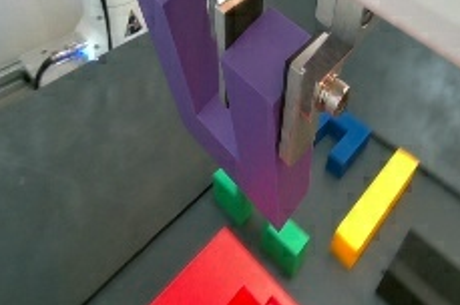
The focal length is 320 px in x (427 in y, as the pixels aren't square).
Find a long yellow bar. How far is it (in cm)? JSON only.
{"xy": [350, 239], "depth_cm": 44.4}
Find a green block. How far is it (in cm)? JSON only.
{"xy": [227, 197], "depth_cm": 48.3}
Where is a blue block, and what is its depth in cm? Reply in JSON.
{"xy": [352, 137], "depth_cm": 57.1}
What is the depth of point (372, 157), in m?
0.592
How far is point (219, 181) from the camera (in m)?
0.482
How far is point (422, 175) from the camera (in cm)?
57.2
